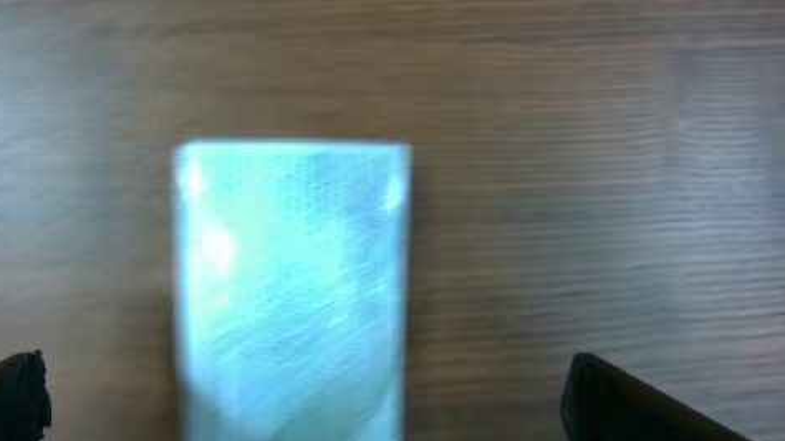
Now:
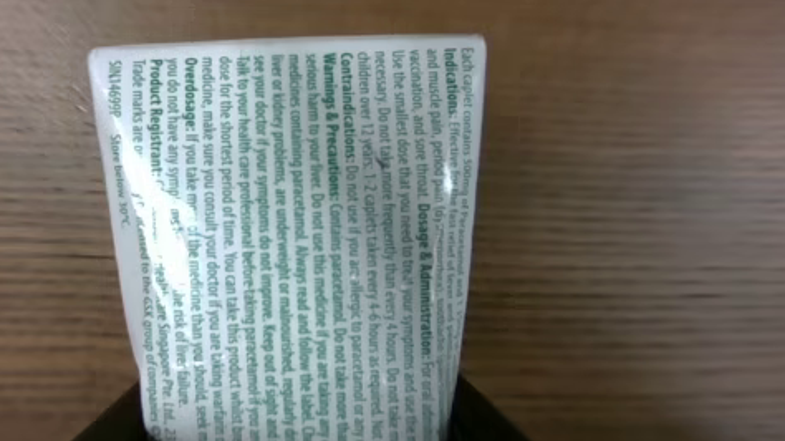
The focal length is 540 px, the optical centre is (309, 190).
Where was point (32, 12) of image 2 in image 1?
[50, 105]
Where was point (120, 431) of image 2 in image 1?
on the gripper
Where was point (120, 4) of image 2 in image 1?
[121, 95]
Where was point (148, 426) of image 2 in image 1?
on the gripper
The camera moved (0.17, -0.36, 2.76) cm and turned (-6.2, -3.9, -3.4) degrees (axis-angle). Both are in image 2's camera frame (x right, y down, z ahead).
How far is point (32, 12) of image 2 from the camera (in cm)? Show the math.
In image 1: (50, 105)
Lens distortion: small
With the camera's turn undone = (50, 105) rotated by (6.2, 3.9, 3.4) degrees = (95, 33)
Parallax in x = 95 - 32 = 63 px
Pixels from centre = 95 - 309 = -214 px
Depth = (focal length * move right - pixels from centre * move ahead) / parallax = (540 * 0.17 - (-214) * 2.76) / 63 = (91.8 - (-590.64)) / 63 = 682.44 / 63 = 10.8 cm
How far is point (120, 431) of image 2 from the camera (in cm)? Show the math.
In image 1: it moves with the camera, so can't triangulate
Estimated depth ~ 6.6 cm
